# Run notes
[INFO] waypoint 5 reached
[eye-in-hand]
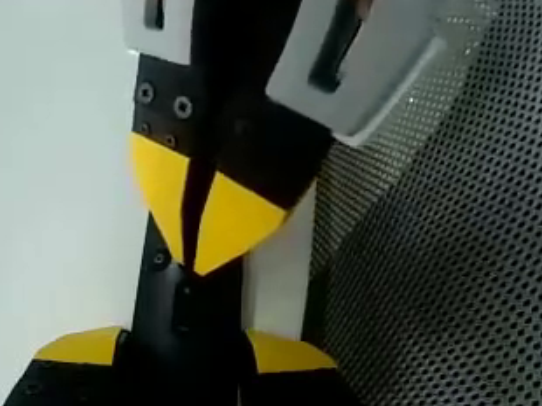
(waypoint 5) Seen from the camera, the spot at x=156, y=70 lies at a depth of 95 mm.
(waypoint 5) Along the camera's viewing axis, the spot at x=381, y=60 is 68 mm out.
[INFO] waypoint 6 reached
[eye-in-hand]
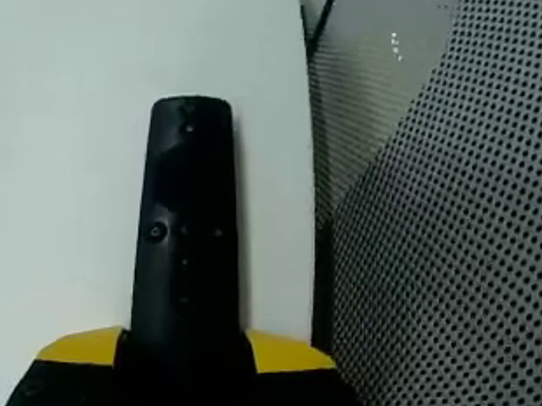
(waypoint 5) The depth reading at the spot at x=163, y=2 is 80 mm.
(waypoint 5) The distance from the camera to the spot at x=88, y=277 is 151 mm.
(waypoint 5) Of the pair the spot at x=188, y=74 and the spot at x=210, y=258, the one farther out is the spot at x=210, y=258.
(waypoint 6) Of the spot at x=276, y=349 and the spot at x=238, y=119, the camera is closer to the spot at x=276, y=349.
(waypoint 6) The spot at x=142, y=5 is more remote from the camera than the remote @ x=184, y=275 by 95 mm.
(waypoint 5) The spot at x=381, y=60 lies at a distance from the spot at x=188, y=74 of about 51 mm.
